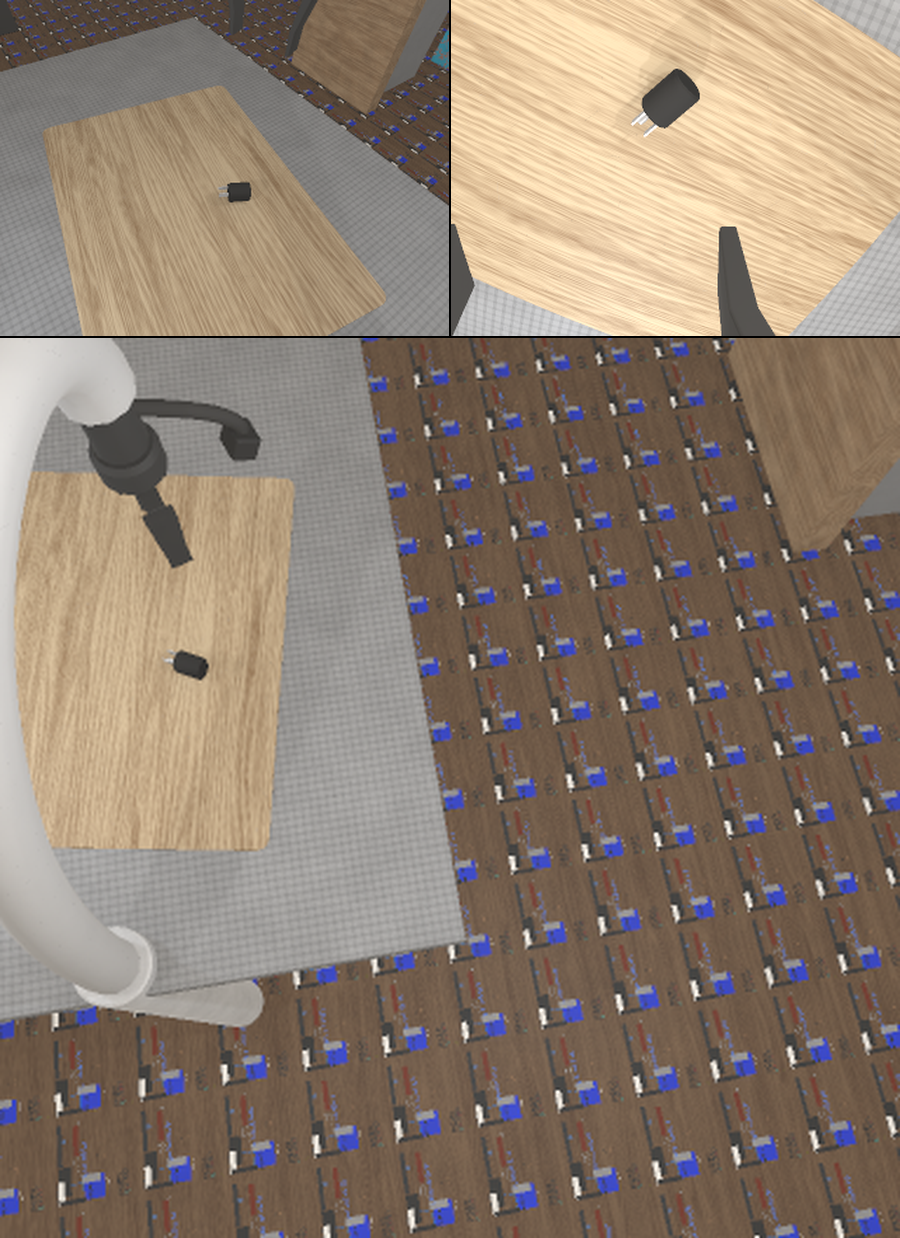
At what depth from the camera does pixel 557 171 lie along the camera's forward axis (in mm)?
409

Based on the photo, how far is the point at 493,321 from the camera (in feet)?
1.662

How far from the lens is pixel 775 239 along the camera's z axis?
0.441 meters

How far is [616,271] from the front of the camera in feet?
1.515

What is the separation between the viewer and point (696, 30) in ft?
1.146

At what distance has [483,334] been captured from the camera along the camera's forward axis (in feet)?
1.701

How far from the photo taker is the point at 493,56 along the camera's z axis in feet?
1.184

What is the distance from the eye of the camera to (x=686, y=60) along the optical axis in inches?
14.21

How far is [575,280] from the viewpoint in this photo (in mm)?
469
